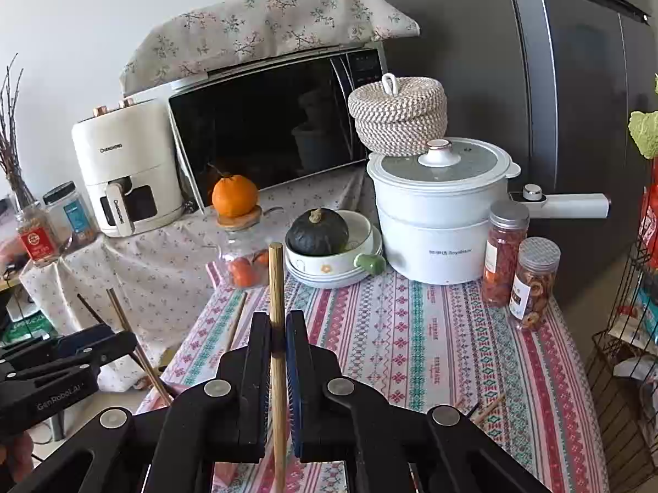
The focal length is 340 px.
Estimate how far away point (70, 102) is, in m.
0.785
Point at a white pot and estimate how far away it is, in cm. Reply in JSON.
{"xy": [434, 199], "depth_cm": 40.5}
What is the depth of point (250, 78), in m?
0.594
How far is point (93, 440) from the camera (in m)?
0.055
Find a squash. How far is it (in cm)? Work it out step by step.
Pixel: (318, 231)
Opposite edges: (287, 232), (348, 232)
Size in the image = 348 − 287 = 61 px
Physical size ≈ 10.1 cm
Distance = focal length × physical size ÷ size in the image = 340 × 10.1 ÷ 61 = 56.3 cm
